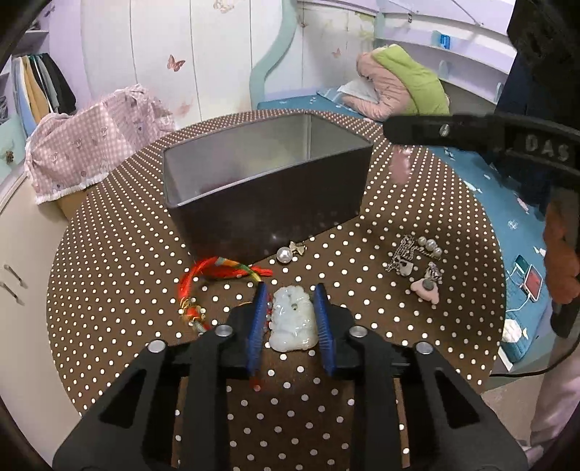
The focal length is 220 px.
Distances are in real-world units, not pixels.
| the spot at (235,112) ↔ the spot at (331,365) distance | 1683 mm |
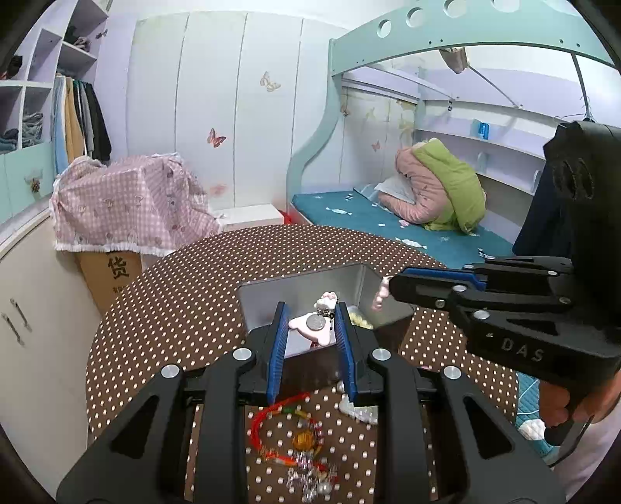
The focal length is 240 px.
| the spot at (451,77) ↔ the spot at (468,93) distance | 222 mm |
